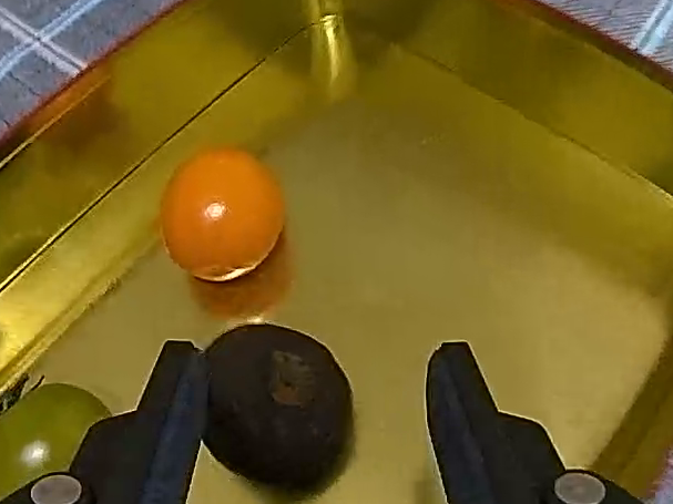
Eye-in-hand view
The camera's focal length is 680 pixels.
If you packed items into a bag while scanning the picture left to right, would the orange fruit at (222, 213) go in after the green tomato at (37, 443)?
yes
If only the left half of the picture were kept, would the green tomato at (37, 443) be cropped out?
no
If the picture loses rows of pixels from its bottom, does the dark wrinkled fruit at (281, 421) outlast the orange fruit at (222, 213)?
no
